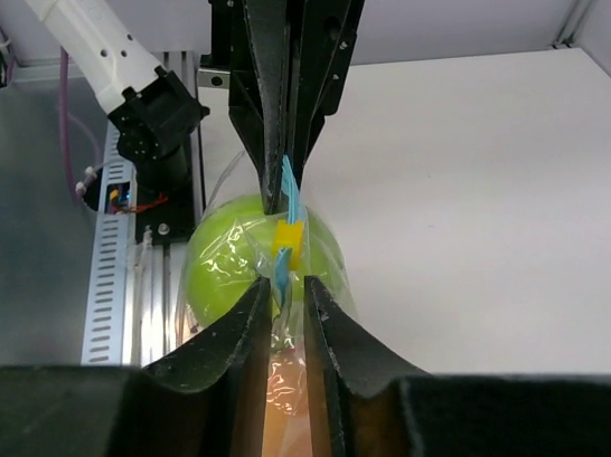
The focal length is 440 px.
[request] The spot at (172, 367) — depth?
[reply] 7.6 centimeters
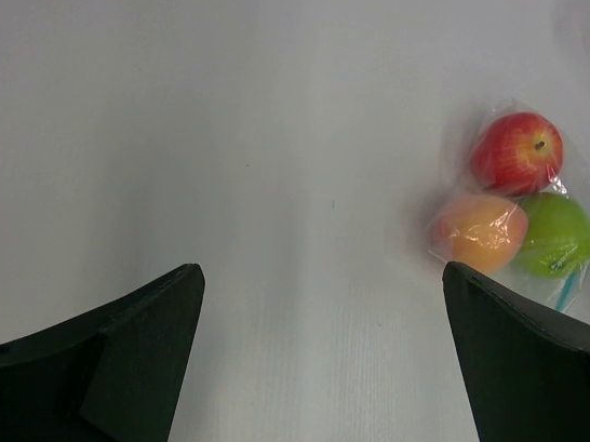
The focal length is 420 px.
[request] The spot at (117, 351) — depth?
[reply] 9.2 centimeters
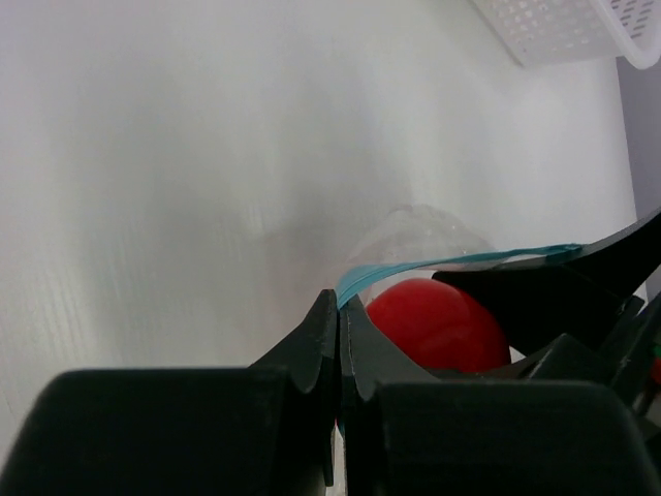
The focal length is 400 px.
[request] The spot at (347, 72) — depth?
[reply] 30.0 centimeters
